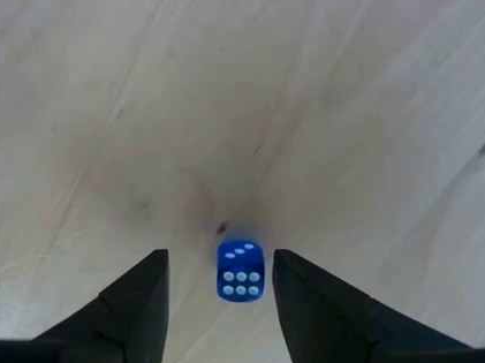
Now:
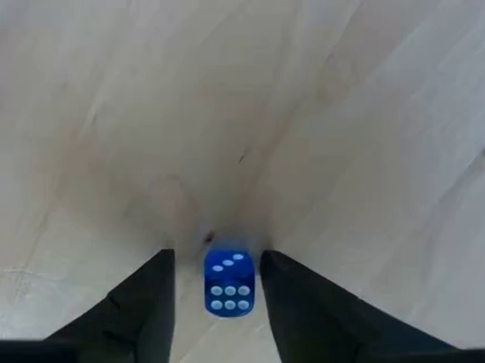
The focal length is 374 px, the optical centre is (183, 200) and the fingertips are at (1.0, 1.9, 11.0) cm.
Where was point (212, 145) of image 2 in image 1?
[226, 142]
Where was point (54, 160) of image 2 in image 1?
[79, 153]
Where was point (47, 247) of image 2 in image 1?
[68, 235]
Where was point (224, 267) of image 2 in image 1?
[235, 254]
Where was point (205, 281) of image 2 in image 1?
[218, 268]
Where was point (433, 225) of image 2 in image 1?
[432, 220]
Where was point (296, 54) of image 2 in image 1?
[307, 59]
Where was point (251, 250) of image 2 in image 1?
[261, 241]
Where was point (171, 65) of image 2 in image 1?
[192, 66]
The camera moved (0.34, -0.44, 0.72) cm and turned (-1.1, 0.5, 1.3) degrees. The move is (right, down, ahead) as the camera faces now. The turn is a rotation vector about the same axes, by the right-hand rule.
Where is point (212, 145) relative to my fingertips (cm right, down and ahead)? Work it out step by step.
Same point in image 1: (226, 142)
Lens distortion: small, but the parallax is too slight for a reliable depth
Depth by eye ≈ 9.9 cm
Right of the camera = (x − centre x) × depth ÷ focal length = (212 − 183) × 9.9 ÷ 374 = 0.8 cm
Down from the camera = (y − centre y) × depth ÷ focal length = (145 − 200) × 9.9 ÷ 374 = -1.5 cm
From the fingertips = (right, down, depth) − fingertips = (0.8, -1.5, 9.9) − (1.0, 1.9, 11.0) = (-0.2, -3.4, -1.1) cm
Is that point where the fingertips would close? no
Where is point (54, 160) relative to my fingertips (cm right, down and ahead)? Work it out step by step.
Same point in image 1: (79, 153)
Lens distortion: small
Without the rotation = (79, 153) rotated by (1.1, -0.5, -1.3) degrees = (74, 148)
Shift in x = 74 − 54 = 20 px
Pixels from centre = 74 − 183 = -109 px
Depth = (focal length × move right − pixels from centre × move ahead) ÷ shift = (374 × 0.34 − (-109) × 0.72) ÷ 20 = (127.16 − (-78.48)) ÷ 20 = 205.64 ÷ 20 = 10.3 cm
Right of the camera = (x − centre x) × depth ÷ focal length = (54 − 183) × 10.3 ÷ 374 = -3.6 cm
Down from the camera = (y − centre y) × depth ÷ focal length = (160 − 200) × 10.3 ÷ 374 = -1.1 cm
From the fingertips = (right, down, depth) − fingertips = (-3.6, -1.1, 10.3) − (1.0, 1.9, 11.0) = (-4.6, -3.0, -0.7) cm
Is that point where the fingertips would close? no
